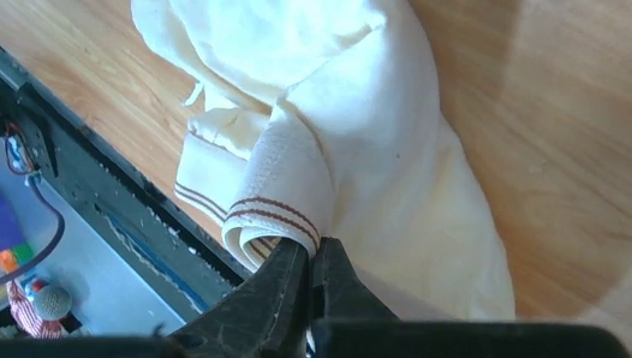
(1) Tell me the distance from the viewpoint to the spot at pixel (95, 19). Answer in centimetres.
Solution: 32.2cm
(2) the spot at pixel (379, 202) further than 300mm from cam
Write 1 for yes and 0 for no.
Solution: 0
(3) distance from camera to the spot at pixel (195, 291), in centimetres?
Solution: 43.3cm
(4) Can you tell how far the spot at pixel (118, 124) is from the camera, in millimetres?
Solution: 377mm
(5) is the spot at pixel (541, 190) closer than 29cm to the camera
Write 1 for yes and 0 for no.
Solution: 1
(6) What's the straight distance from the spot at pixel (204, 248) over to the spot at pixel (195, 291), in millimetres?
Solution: 58mm
